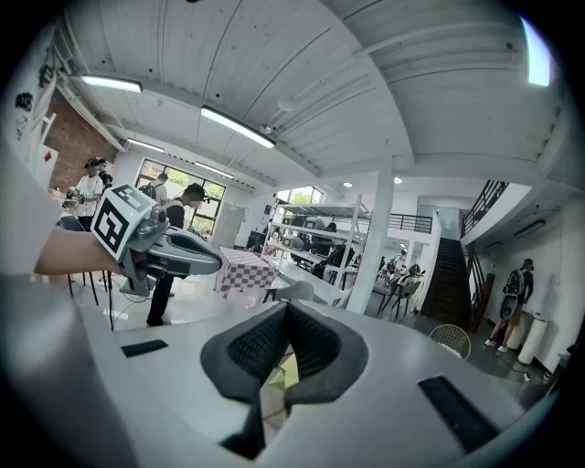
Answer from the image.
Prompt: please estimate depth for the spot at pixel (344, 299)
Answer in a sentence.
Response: Measured from the camera, the spot at pixel (344, 299) is 6.1 ft away.

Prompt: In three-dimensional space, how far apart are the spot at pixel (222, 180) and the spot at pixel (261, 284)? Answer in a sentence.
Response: Measured in 3D, the distance from the spot at pixel (222, 180) to the spot at pixel (261, 284) is 16.0 ft.

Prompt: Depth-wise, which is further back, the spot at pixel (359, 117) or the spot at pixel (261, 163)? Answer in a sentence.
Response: Comparing the spot at pixel (261, 163) and the spot at pixel (359, 117), the more distant object is the spot at pixel (261, 163).

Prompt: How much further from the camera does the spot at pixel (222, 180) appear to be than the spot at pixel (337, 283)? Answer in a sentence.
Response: Taking the spot at pixel (337, 283) as the reference, the spot at pixel (222, 180) is farther away by 11.3 ft.

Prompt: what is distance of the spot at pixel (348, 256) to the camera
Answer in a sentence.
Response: The distance from the camera to the spot at pixel (348, 256) is 5.5 ft.

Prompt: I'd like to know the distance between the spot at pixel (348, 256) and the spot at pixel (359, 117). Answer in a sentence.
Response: The vector from the spot at pixel (348, 256) to the spot at pixel (359, 117) has a length of 5.9 ft.

